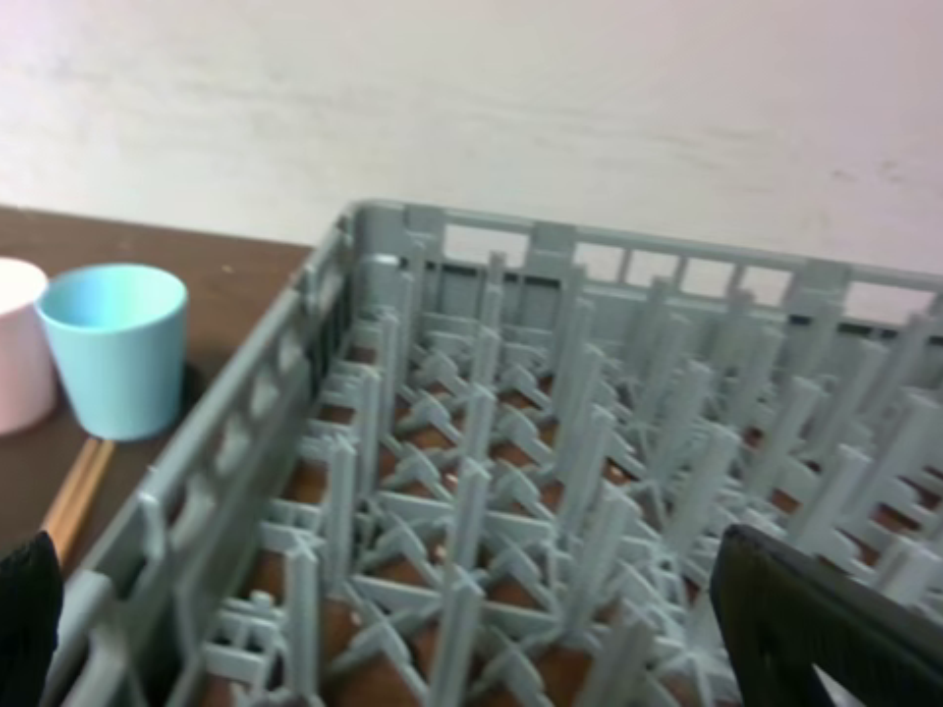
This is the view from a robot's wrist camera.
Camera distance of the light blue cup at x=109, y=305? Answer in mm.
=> 377 millimetres
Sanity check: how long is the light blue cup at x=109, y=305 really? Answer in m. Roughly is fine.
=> 0.10 metres
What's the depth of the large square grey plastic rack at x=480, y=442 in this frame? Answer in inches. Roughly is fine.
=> 14 inches
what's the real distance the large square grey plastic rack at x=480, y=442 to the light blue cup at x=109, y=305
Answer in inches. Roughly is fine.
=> 9 inches
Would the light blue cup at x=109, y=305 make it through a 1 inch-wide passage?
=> No
